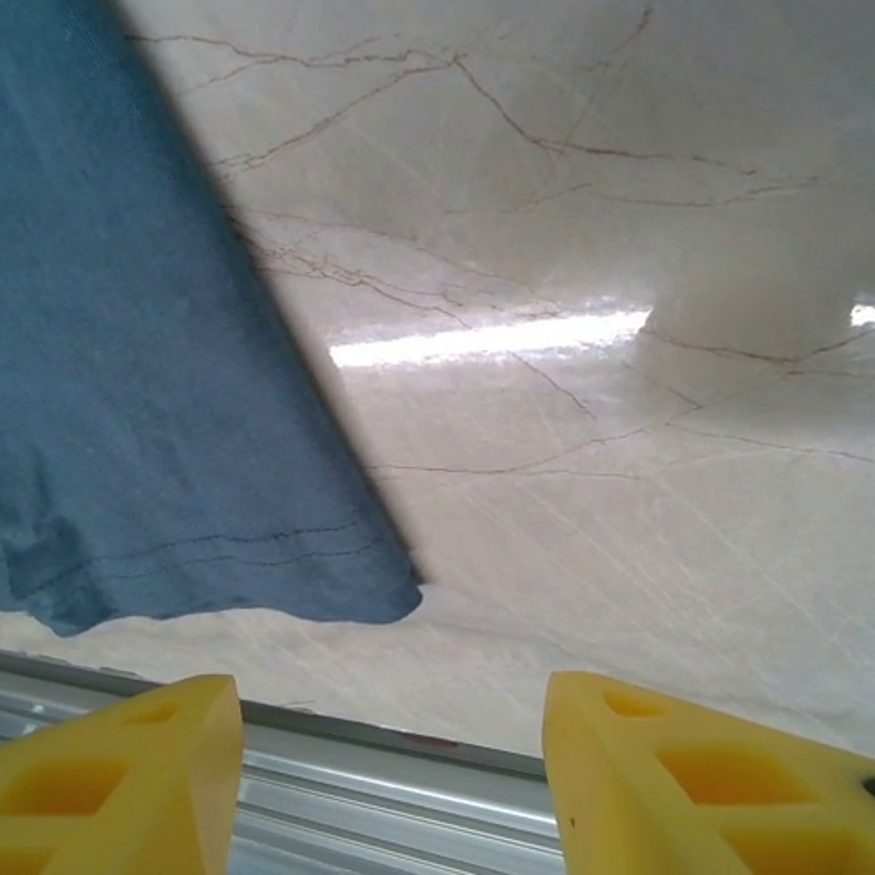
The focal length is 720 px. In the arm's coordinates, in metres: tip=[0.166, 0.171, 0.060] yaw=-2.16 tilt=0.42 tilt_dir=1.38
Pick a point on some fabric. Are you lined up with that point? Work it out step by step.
Fabric: pixel (61, 400)
Where the gripper would land: (497, 471)
Error right in the picture ≈ -0.102 m
Error up in the picture ≈ -0.004 m
Picture right, in the arm's axes = (cos(yaw), sin(yaw)) = (cos(-2.16), sin(-2.16)) = (-0.556, -0.831)
Picture up, in the arm's axes = (-sin(yaw), cos(yaw)) = (0.831, -0.556)
Move = error right * picture right + error up * picture up = -0.102 * (-0.556, -0.831) + (-0.004) * (0.831, -0.556) = (0.053, 0.087) m
New position = tip + move = (0.166, 0.171) + (0.053, 0.087) = (0.219, 0.258) m
Length of the move = sqrt(0.053^2 + 0.087^2) = 0.102 m
Lined up (within 0.02 m)? 0.102 >= 0.02, so no
